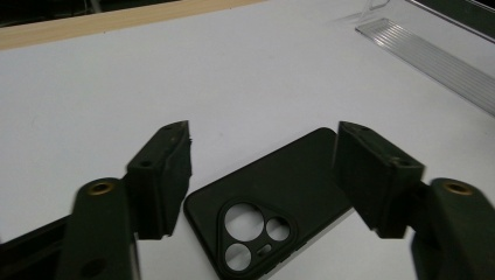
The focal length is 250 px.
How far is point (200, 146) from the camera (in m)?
0.24
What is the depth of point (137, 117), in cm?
25.4
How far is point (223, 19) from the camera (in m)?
0.40
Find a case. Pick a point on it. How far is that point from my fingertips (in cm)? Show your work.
Where the fingertips would meet: at (270, 144), depth ~ 11.2 cm
Case: at (292, 175), depth ~ 22.0 cm
Ahead = object depth - fingertip depth = 22.0 - 11.2 = 10.8 cm
Right of the fingertips ~ 2.9 cm
Down from the fingertips ~ 2.9 cm
Total distance = sqrt(ahead**2 + right**2 + down**2) = sqrt(10.8**2 + 2.9**2 + 2.9**2) = 11.6 cm
